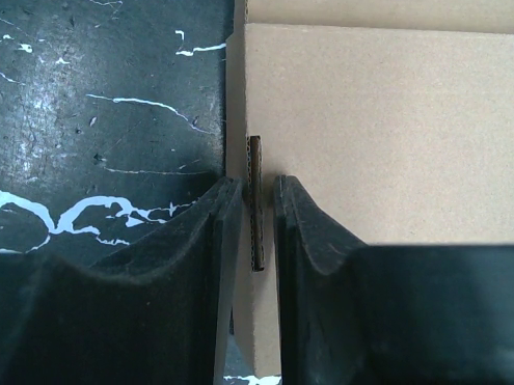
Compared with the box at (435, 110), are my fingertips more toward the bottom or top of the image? The fingertips are nearer the bottom of the image than the box at (435, 110).
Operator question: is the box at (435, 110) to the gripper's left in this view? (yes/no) No
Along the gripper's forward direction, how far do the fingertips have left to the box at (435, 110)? Around 31 millimetres forward.
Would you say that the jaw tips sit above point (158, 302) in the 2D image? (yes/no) Yes.
